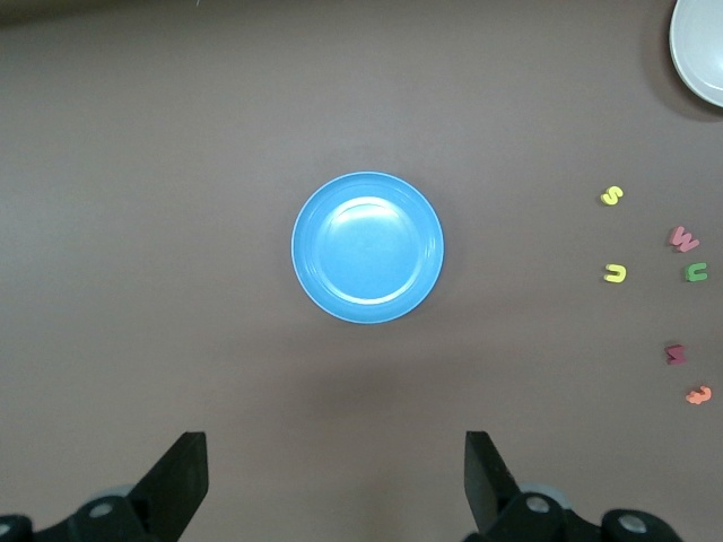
The blue plate seen at x=367, y=247: does the gripper go up or down in its camera picture to point straight at it?

Looks like up.

Compute the depth of the blue plate seen at x=367, y=247 in camera coordinates.

Close to 23 inches.

